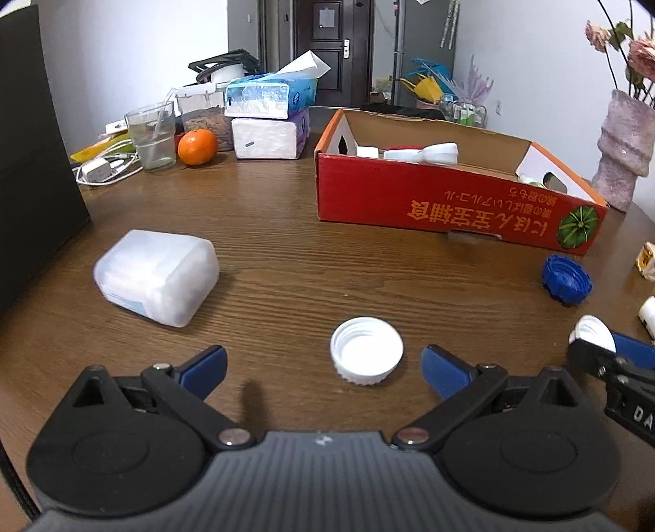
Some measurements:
Prompt: Would you say point (217,125) or point (146,225) is farther from the camera? Tell me briefly.
Response: The farther one is point (217,125).

Prompt: Point to the table, then give the depth in m. It may not be in the frame, in which case answer 'missing'.
Response: (287,229), 0.290 m

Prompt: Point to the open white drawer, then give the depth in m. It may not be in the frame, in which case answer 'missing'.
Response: missing

